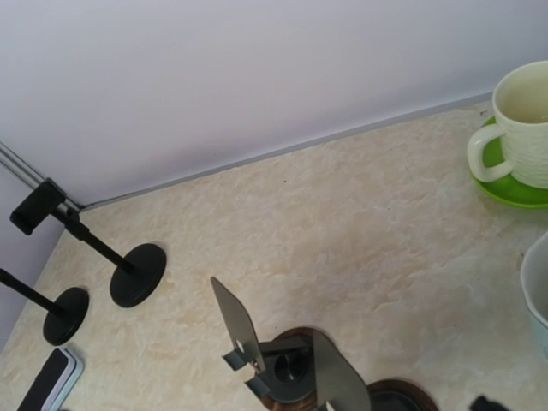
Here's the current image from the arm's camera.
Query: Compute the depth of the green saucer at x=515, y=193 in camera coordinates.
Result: 15.8 in, roughly.
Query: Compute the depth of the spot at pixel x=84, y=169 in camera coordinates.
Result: 35.6 in, roughly.
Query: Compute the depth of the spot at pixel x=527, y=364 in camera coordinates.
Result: 12.2 in, roughly.
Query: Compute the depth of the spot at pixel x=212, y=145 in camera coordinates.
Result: 29.5 in, roughly.
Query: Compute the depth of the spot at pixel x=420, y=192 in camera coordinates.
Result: 18.9 in, roughly.
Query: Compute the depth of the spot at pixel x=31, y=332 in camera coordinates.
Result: 30.4 in, roughly.
